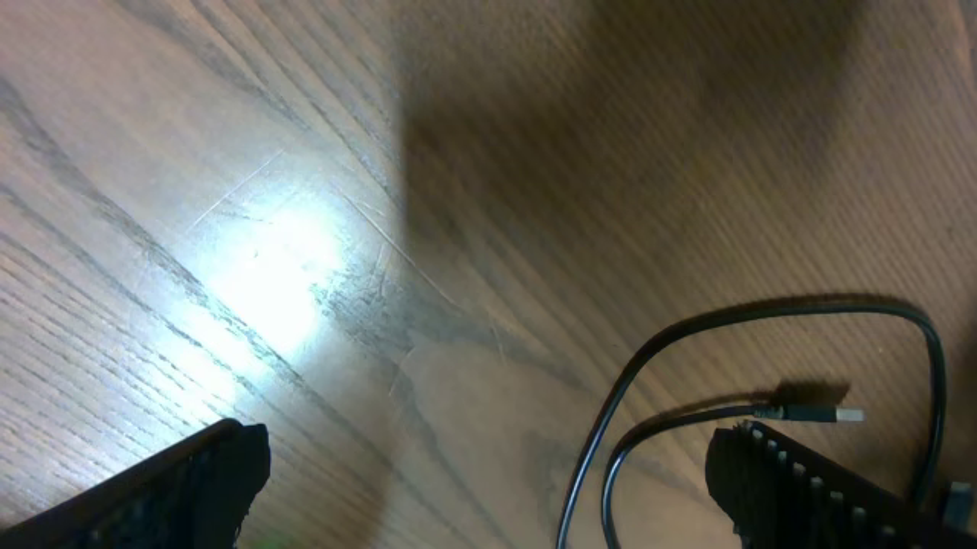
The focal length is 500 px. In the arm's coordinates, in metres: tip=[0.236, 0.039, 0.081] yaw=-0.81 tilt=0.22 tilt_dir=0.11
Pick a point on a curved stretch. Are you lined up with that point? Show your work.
Curved stretch: pixel (840, 304)
Where the gripper would land: (456, 296)
Error right in the picture: about 0.157 m
Error up in the picture: about -0.009 m
Picture right, in the arm's axes = (cos(yaw), sin(yaw)) = (cos(-0.81), sin(-0.81)) = (0.689, -0.724)
Picture up, in the arm's axes = (-sin(yaw), cos(yaw)) = (0.724, 0.689)
Move = error right * picture right + error up * picture up = 0.157 * (0.689, -0.724) + (-0.009) * (0.724, 0.689) = (0.102, -0.120) m
Target = tip + move = (0.236, 0.039) + (0.102, -0.120) = (0.338, -0.081) m
Distance to move = sqrt(0.102^2 + (-0.120)^2) = 0.157 m
Lined up (within 0.02 m)? 0.157 >= 0.02, so no
